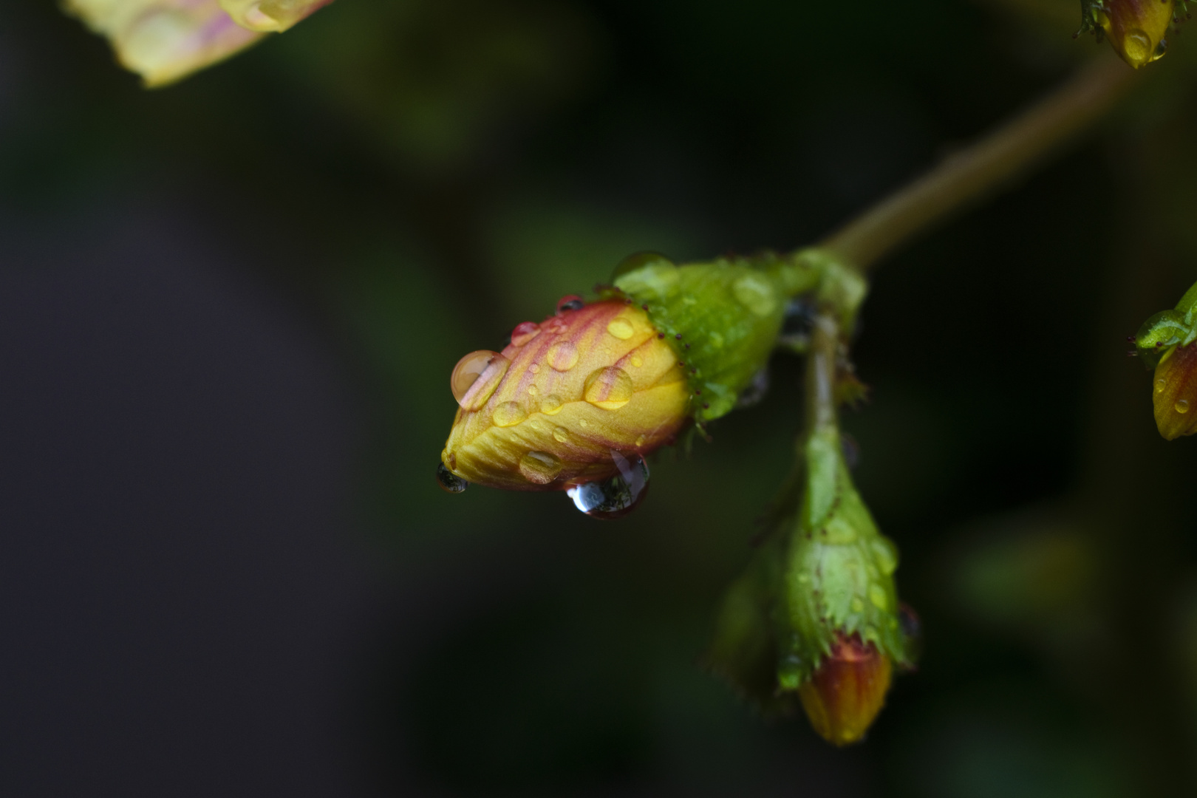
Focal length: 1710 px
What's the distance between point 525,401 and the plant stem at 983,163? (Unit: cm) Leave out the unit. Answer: 3.3
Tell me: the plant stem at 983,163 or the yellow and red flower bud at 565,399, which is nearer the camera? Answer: yellow and red flower bud
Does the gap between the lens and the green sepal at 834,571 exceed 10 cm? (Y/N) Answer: N
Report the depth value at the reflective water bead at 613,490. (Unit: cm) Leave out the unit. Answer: 7.0
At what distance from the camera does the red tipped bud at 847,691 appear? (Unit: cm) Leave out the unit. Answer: 7.4
